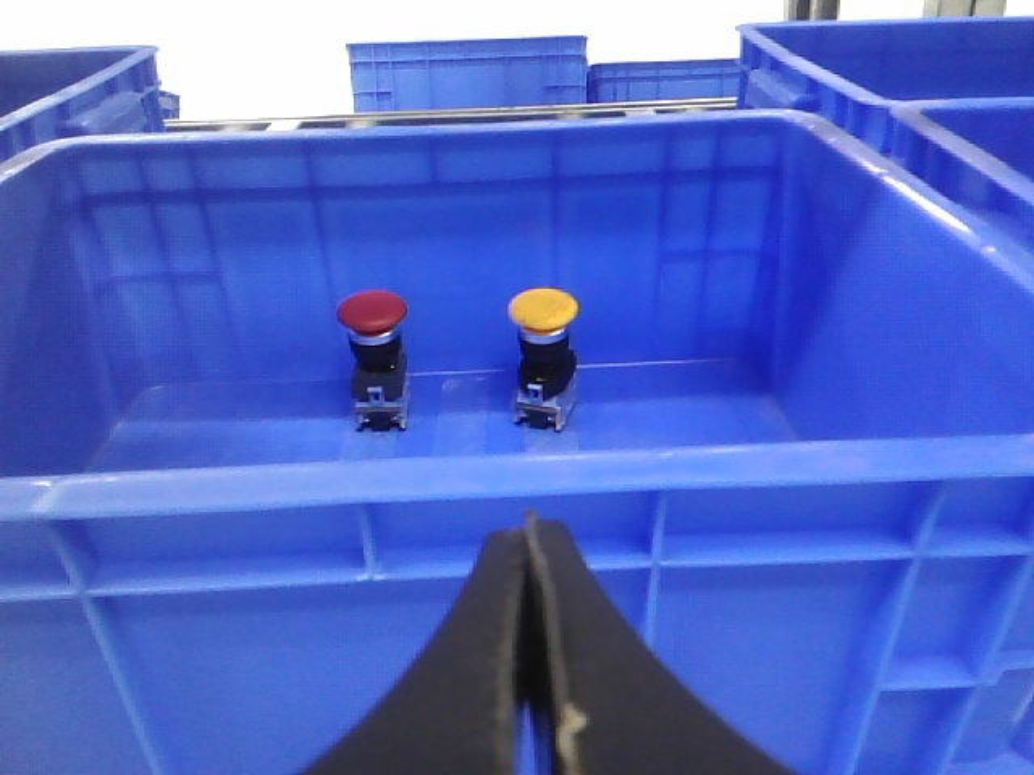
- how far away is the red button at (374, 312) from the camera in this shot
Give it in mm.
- 424 millimetres
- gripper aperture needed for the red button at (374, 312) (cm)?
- 3.8 centimetres
